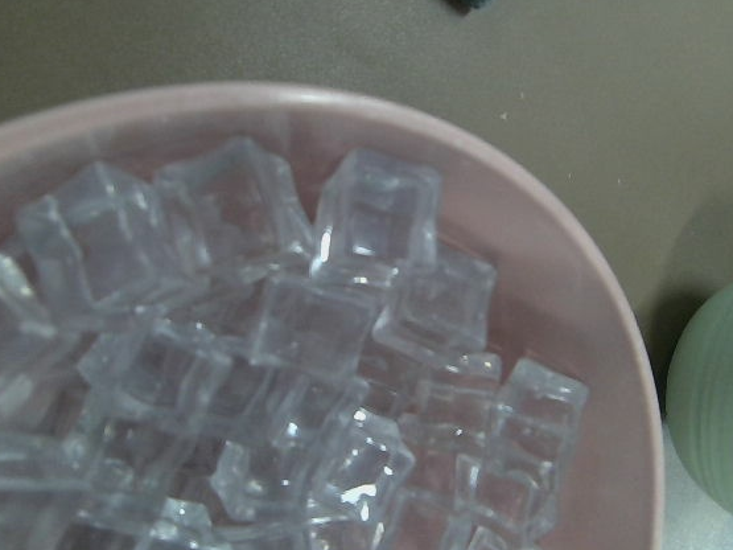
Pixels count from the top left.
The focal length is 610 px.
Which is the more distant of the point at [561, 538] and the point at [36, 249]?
point at [561, 538]
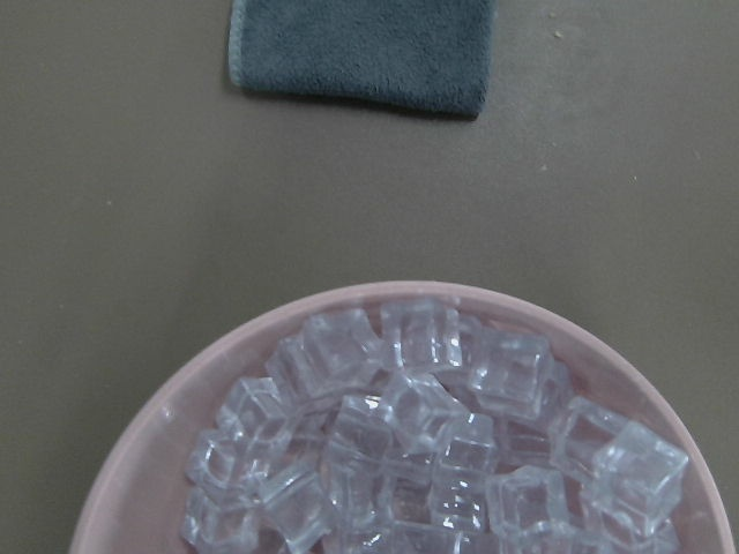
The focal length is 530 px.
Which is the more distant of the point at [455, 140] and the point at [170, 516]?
point at [455, 140]
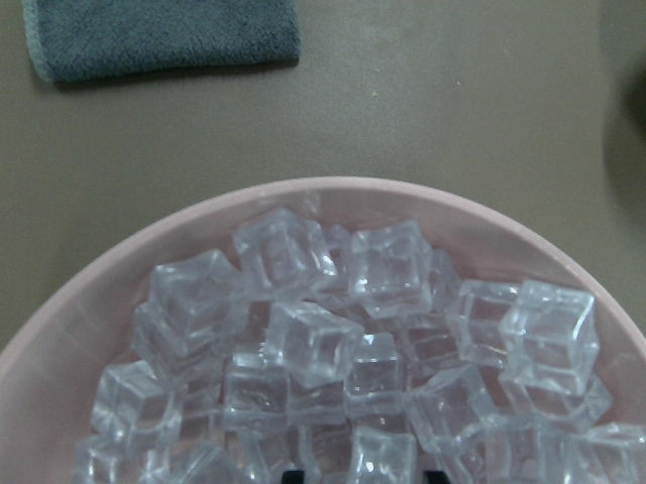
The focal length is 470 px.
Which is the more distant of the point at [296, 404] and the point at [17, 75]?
point at [17, 75]
